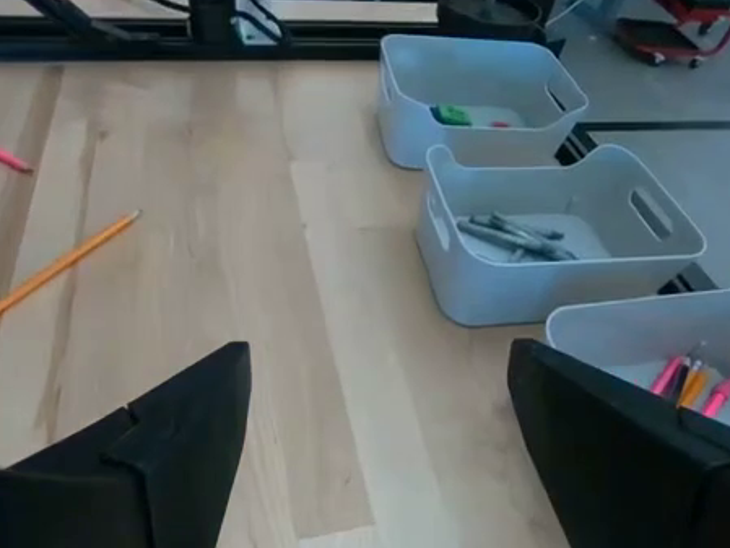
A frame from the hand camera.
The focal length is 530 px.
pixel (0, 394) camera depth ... 0.324 m
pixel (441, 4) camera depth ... 0.616 m
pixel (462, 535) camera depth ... 0.318 m
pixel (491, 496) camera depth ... 0.337 m
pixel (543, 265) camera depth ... 0.367 m
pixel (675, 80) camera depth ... 2.730 m
